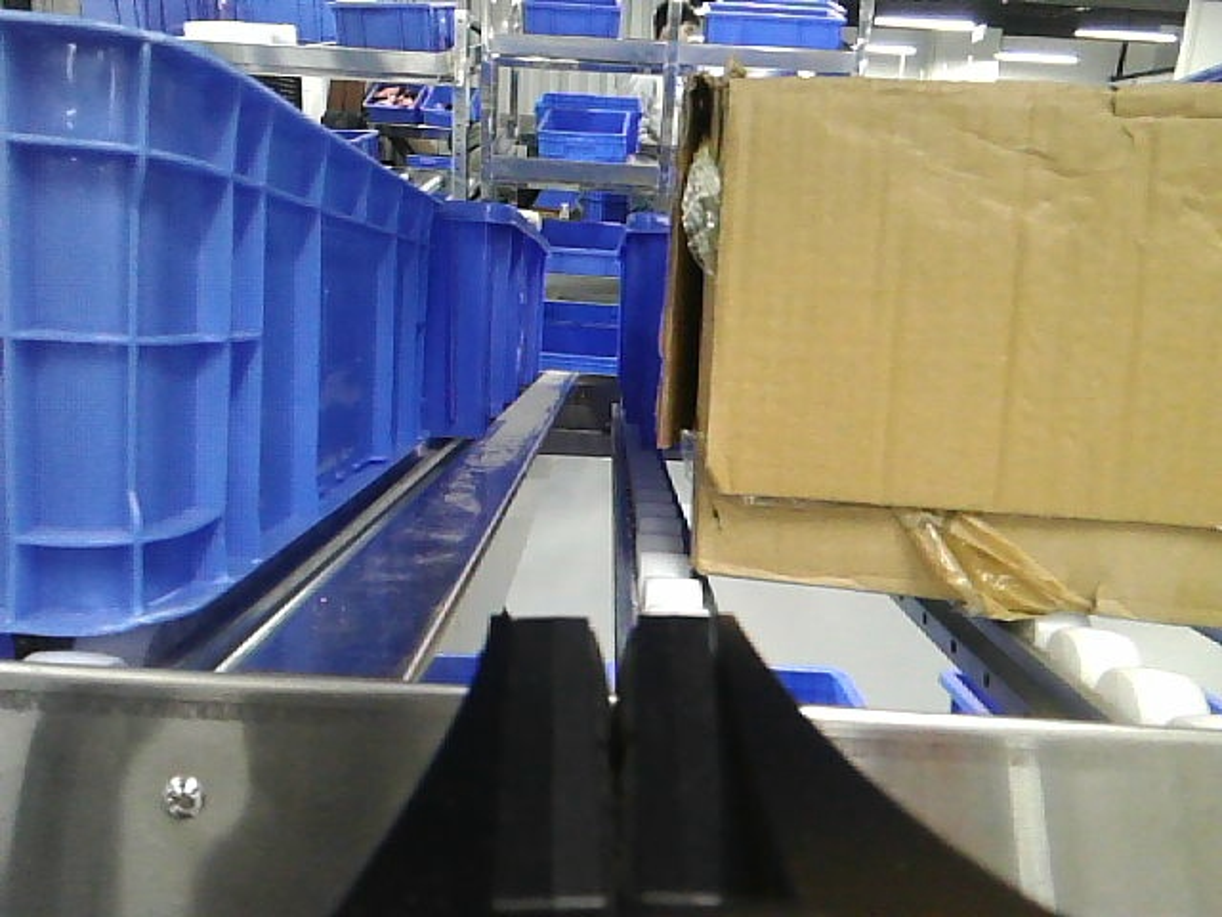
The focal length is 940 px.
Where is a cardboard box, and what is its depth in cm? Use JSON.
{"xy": [957, 304], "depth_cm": 35.0}
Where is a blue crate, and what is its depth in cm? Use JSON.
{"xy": [212, 325], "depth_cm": 29.0}
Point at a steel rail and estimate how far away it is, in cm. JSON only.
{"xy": [212, 784], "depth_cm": 21.2}
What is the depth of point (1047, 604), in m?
0.36
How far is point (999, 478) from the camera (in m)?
0.36
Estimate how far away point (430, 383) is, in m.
0.64
